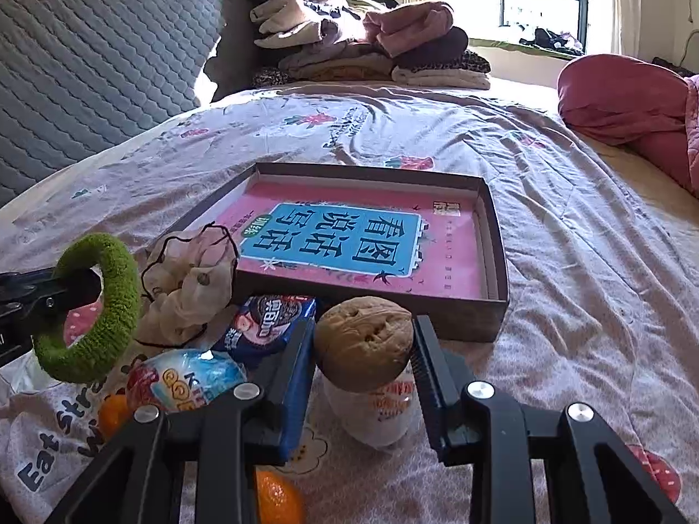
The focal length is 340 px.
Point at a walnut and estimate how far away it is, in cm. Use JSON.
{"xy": [363, 340], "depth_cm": 10.0}
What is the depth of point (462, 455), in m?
0.061
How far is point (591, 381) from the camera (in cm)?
17.7
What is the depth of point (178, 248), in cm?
22.2
